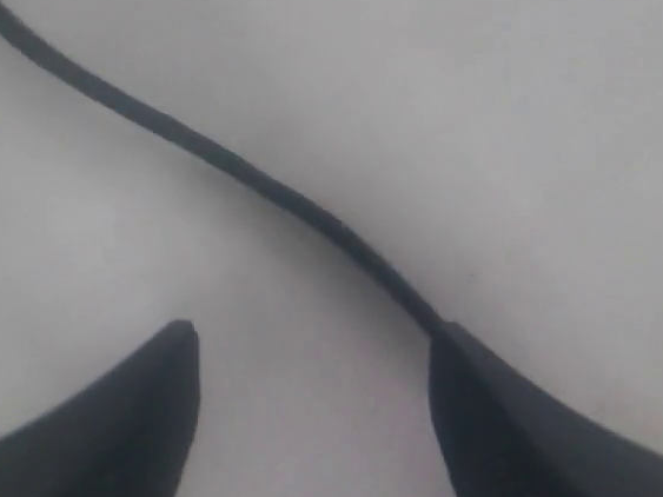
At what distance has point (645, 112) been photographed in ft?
0.650

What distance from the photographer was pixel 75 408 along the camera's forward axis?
82mm

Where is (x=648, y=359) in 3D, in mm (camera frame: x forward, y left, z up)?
(195, -103, -36)

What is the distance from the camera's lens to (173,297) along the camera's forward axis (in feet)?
0.573

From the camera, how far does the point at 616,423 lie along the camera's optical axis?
0.629ft

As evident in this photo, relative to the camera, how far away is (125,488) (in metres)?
0.080

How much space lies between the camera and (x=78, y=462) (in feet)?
0.219

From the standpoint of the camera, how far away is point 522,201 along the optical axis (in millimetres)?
191

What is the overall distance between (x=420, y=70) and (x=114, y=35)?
0.097m

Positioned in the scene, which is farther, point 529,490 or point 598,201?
point 598,201

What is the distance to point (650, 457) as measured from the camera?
6.9cm

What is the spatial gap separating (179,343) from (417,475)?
0.358 feet

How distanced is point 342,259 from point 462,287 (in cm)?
4.0

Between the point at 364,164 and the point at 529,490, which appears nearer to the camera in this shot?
the point at 529,490

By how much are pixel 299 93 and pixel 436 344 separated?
0.100 m

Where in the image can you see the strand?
(240,173)

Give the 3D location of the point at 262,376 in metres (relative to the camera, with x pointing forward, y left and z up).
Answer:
(0.177, 0.021, -0.039)
